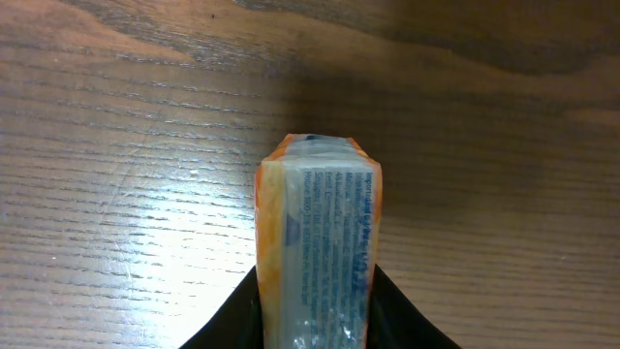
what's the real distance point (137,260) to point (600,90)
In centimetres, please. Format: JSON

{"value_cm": 19}

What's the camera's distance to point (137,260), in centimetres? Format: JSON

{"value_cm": 12}

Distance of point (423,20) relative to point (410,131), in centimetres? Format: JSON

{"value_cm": 4}

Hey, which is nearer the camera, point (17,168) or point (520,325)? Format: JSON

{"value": "point (17,168)"}

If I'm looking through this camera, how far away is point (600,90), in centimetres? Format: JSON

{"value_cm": 12}

